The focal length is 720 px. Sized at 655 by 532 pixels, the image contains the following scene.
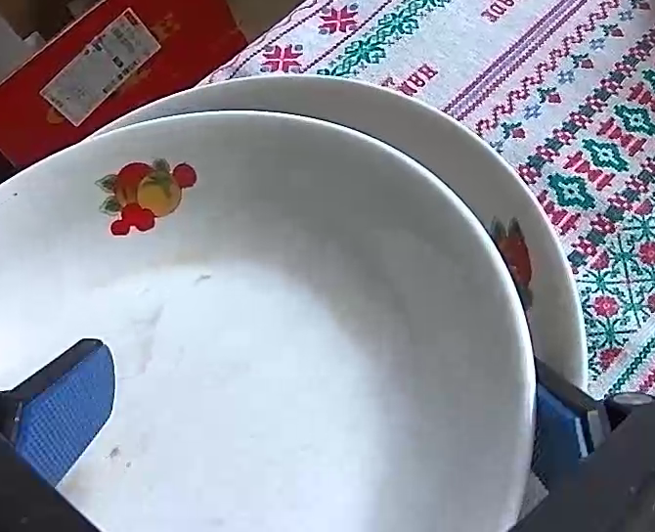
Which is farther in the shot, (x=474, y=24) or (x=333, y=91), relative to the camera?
(x=474, y=24)

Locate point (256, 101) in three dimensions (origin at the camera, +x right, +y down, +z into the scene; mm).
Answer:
(-21, -48, 210)

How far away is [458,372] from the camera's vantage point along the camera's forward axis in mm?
141

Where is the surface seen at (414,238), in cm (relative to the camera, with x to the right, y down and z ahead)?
(1.8, -0.6, 15.3)

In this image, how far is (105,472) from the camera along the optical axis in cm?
16.1

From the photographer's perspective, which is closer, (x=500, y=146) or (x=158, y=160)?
(x=158, y=160)

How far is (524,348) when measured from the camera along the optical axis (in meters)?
0.125

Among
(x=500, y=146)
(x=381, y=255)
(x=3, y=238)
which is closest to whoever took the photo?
(x=381, y=255)

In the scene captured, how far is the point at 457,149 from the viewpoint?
174mm

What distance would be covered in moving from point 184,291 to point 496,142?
0.356 feet

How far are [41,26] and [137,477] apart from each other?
0.951 m

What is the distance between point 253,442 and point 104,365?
42 mm

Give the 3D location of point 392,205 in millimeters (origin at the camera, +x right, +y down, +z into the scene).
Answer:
(14, -13, 156)

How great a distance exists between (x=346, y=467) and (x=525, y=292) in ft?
0.174

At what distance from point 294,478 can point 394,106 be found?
96mm

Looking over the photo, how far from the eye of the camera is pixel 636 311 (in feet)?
0.610

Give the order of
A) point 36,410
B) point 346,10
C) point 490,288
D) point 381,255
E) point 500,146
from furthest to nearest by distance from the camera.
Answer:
point 346,10, point 500,146, point 381,255, point 490,288, point 36,410

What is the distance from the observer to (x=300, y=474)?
152 millimetres

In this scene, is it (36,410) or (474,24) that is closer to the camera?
(36,410)

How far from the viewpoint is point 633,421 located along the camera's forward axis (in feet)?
0.295

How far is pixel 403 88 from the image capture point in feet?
0.802

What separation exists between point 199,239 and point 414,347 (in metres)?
0.065

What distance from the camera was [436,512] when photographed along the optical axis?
0.131 metres
